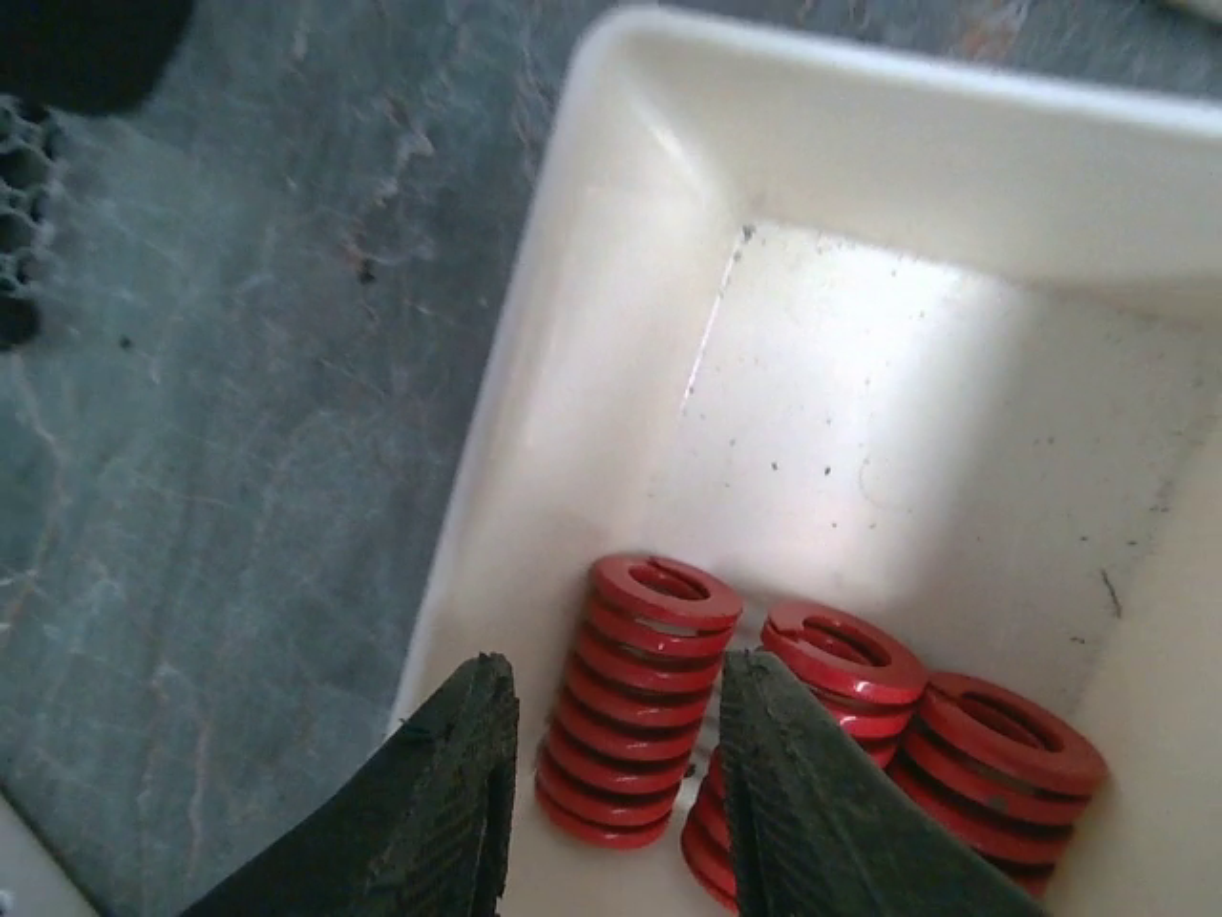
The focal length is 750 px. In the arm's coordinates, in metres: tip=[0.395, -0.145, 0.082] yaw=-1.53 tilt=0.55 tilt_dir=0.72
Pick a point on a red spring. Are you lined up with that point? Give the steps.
Red spring: pixel (652, 640)
Where the gripper would land: (723, 637)
Offset right in the image ~ -0.012 m
Offset up in the image ~ -0.001 m
Image right, in the arm's axes = (cos(yaw), sin(yaw)) = (cos(-1.53), sin(-1.53)) = (0.041, -0.999)
Image up, in the arm's axes = (-sin(yaw), cos(yaw)) = (0.999, 0.041)
Move = offset right * image right + offset up * image up = -0.012 * (0.041, -0.999) + (-0.001) * (0.999, 0.041) = (-0.001, 0.012) m
Target = tip + move = (0.395, -0.145) + (-0.001, 0.012) = (0.394, -0.133) m
Length of the move = sqrt((-0.001)**2 + 0.012**2) = 0.012 m
Lined up (within 0.02 m)? 0.012 < 0.02, so yes
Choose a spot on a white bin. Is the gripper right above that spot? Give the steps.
White bin: pixel (860, 339)
Where the gripper would land: (723, 637)
Offset right in the image ~ 0.023 m
Offset up in the image ~ 0.057 m
Image right, in the arm's axes = (cos(yaw), sin(yaw)) = (cos(-1.53), sin(-1.53)) = (0.041, -0.999)
Image up, in the arm's axes = (-sin(yaw), cos(yaw)) = (0.999, 0.041)
Move = offset right * image right + offset up * image up = 0.023 * (0.041, -0.999) + 0.057 * (0.999, 0.041) = (0.058, -0.021) m
Target = tip + move = (0.395, -0.145) + (0.058, -0.021) = (0.453, -0.166) m
Length of the move = sqrt(0.058**2 + (-0.021)**2) = 0.062 m
Lined up (within 0.02 m)? 0.062 >= 0.02, so no
